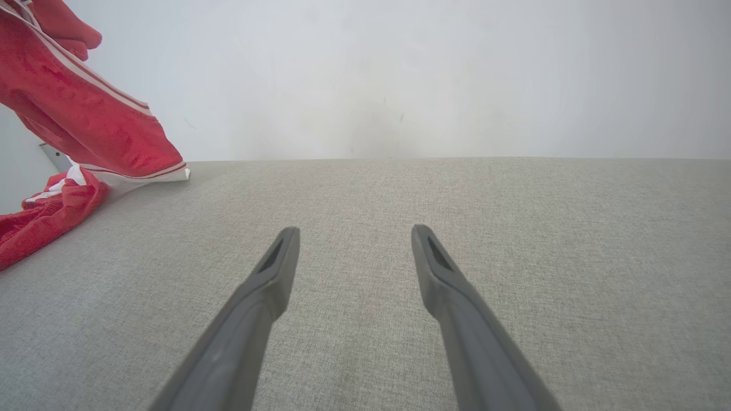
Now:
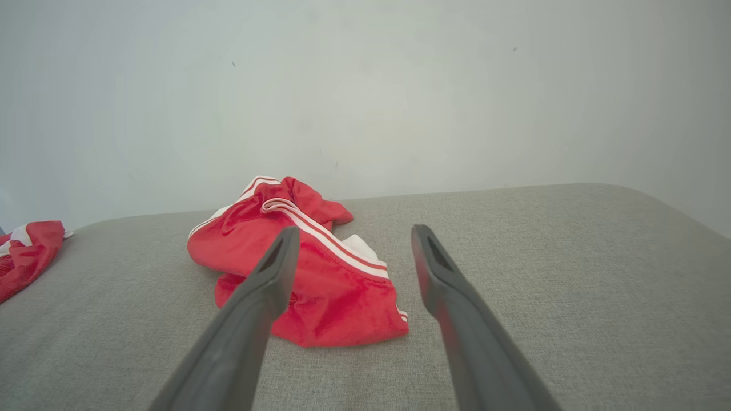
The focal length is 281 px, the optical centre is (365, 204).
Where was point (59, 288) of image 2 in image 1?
[102, 233]
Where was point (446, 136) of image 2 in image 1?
[547, 86]
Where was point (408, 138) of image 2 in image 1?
[496, 86]
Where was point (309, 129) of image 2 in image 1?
[374, 72]
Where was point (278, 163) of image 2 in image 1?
[336, 112]
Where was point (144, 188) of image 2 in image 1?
[200, 134]
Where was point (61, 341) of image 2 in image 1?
[93, 296]
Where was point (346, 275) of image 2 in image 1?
hidden
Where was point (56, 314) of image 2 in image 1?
[94, 263]
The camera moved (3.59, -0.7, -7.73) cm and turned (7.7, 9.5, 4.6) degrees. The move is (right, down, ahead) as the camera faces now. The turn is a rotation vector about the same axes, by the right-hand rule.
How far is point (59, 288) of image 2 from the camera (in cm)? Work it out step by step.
Match in image 1: (102, 233)
Lens distortion: too large to triangulate
Estimated depth ≈ 32.5 cm
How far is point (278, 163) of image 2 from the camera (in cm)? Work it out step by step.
Match in image 1: (336, 112)
Lens distortion: small
Corrected for the turn = (336, 112) rotated by (-7.7, -9.5, -4.6) degrees = (284, 154)
Disparity in y = 154 − 163 = -9 px, too small to triangulate
Estimated depth ≈ 68.5 cm
